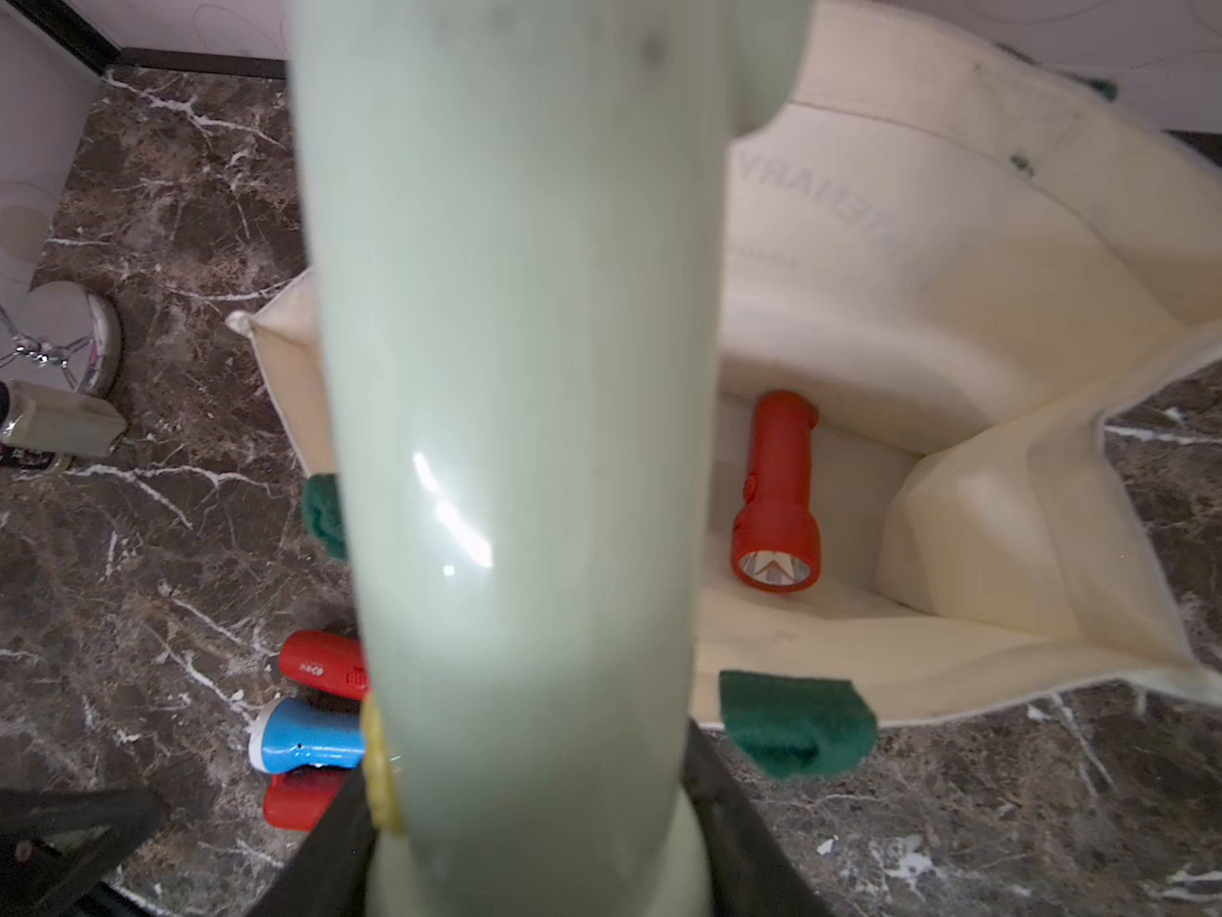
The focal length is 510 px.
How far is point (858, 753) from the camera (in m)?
0.131
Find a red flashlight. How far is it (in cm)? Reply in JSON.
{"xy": [774, 533], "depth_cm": 27.6}
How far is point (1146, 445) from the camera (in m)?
0.311
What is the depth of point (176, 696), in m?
0.446
